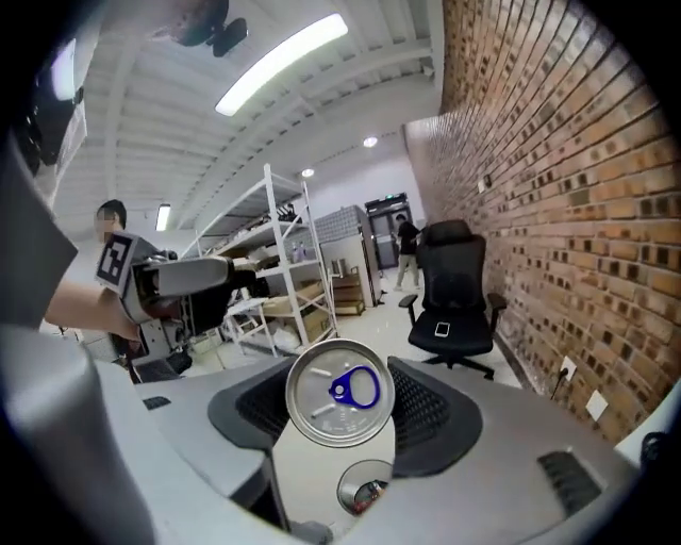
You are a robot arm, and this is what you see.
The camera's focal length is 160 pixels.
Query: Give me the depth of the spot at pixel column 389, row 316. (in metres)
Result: Approximately 2.270m
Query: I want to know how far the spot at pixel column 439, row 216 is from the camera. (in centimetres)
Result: Approximately 300.3cm
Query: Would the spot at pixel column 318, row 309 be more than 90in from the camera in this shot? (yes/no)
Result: No
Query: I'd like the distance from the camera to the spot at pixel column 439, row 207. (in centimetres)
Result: Approximately 283.5cm
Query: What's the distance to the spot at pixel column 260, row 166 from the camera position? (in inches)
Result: Approximately 81.9in
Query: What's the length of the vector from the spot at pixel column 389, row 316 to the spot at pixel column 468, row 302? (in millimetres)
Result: Approximately 1362mm
